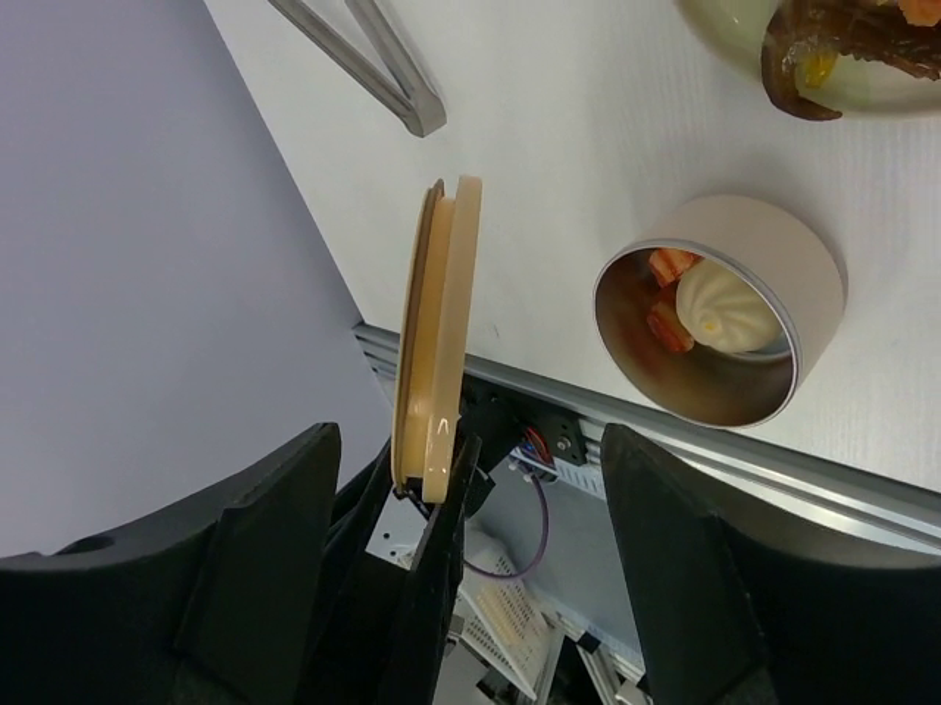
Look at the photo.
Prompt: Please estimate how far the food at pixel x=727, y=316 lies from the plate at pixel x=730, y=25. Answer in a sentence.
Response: The Euclidean distance from the food at pixel x=727, y=316 to the plate at pixel x=730, y=25 measures 13.6 centimeters.

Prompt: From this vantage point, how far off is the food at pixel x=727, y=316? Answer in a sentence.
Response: Along the camera's viewing axis, the food at pixel x=727, y=316 is 30.1 centimeters out.

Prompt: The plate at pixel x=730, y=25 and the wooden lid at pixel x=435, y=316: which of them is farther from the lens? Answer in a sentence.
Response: Of the plate at pixel x=730, y=25 and the wooden lid at pixel x=435, y=316, the camera is farther from the plate.

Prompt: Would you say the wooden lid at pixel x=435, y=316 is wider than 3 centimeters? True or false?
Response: False

